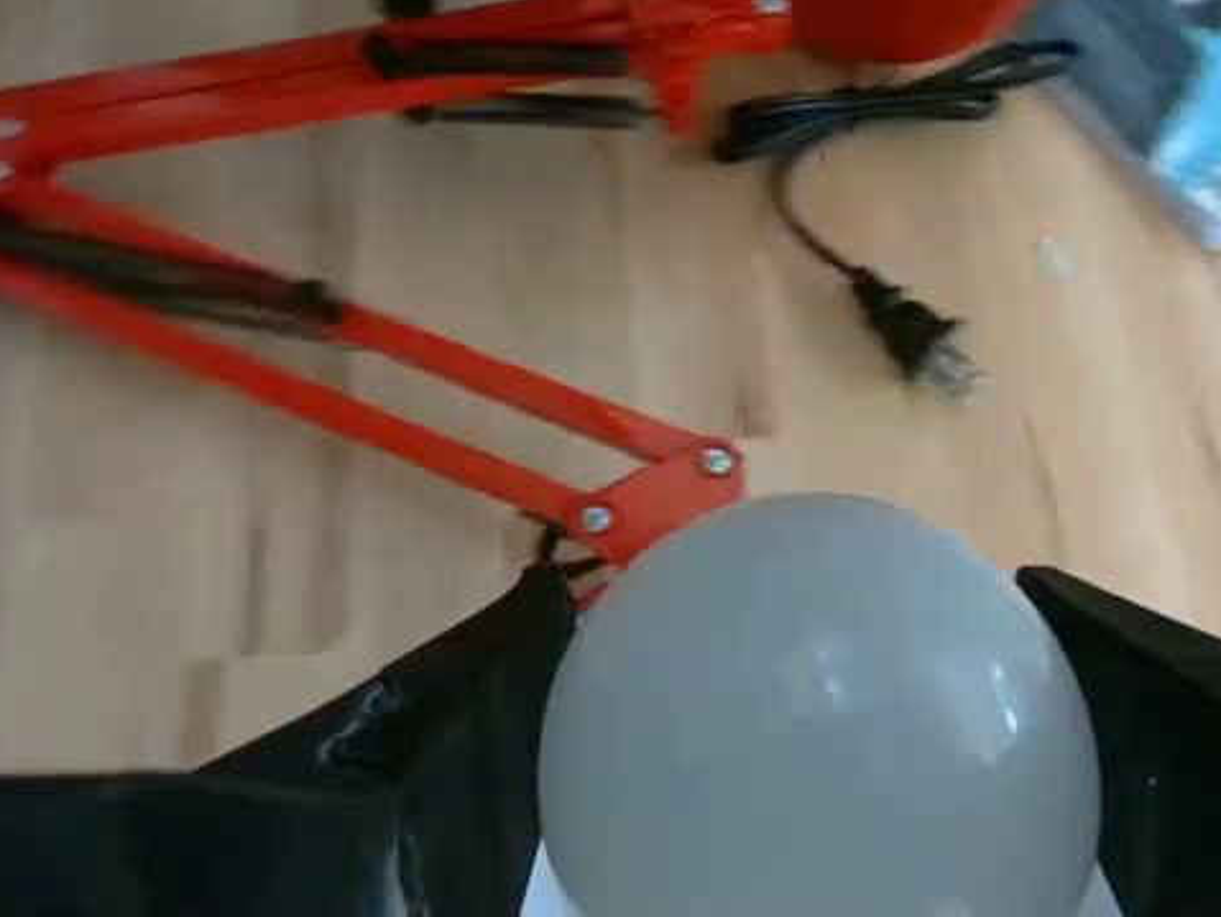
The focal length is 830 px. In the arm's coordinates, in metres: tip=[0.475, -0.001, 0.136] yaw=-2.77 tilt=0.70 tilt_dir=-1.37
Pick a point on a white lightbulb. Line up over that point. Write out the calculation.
White lightbulb: pixel (811, 726)
Where the gripper would land: (803, 602)
Gap right in the image: about -0.006 m
Gap up in the image: about -0.016 m
Image right, in the arm's axes = (cos(yaw), sin(yaw)) = (cos(-2.77), sin(-2.77)) = (-0.932, -0.363)
Image up, in the arm's axes = (-sin(yaw), cos(yaw)) = (0.363, -0.932)
Move = gap right * image right + gap up * image up = -0.006 * (-0.932, -0.363) + (-0.016) * (0.363, -0.932) = (0.000, 0.017) m
New position = tip + move = (0.475, -0.001) + (0.000, 0.017) = (0.475, 0.016) m
Distance to move = sqrt(0.000^2 + 0.017^2) = 0.017 m
Lined up before the move (within 0.02 m)? 0.017 < 0.02, so yes
